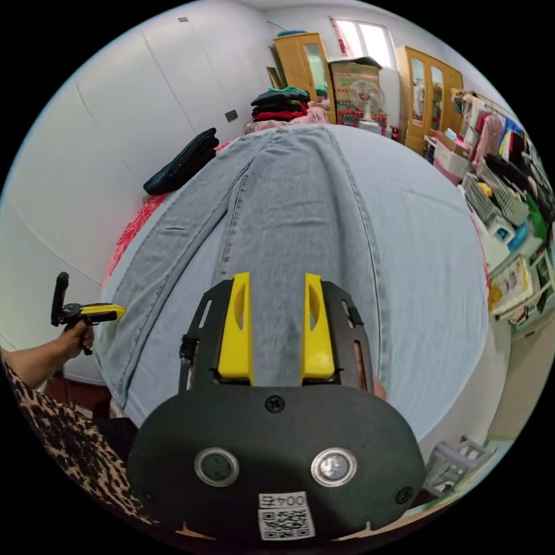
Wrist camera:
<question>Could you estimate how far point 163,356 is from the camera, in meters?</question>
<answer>0.246 meters from the camera.</answer>
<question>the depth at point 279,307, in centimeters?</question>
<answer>Around 23.6 centimeters.</answer>
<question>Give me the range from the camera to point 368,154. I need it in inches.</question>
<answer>14.7 inches from the camera.</answer>
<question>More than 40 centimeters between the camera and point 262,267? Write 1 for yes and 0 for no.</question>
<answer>0</answer>
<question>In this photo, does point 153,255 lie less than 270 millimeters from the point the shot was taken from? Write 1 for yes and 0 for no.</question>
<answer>0</answer>
